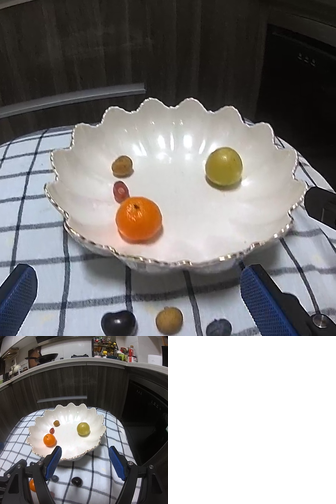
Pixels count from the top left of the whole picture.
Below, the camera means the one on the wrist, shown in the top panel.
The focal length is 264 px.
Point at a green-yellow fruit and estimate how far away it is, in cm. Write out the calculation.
Position in the image: (224, 166)
Endpoints: (223, 147), (223, 189)
Apparent size = 189 − 147 = 42 px
Physical size ≈ 5.2 cm
Depth = focal length × physical size / apparent size = 264 × 5.2 / 42 = 32.7 cm
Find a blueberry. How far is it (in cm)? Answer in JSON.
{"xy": [219, 331], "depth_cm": 18.8}
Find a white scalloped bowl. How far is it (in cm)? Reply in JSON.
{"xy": [265, 196], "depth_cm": 28.3}
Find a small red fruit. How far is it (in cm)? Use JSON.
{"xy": [121, 191], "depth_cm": 30.8}
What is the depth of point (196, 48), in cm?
71.7
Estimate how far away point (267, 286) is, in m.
0.088
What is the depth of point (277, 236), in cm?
18.8
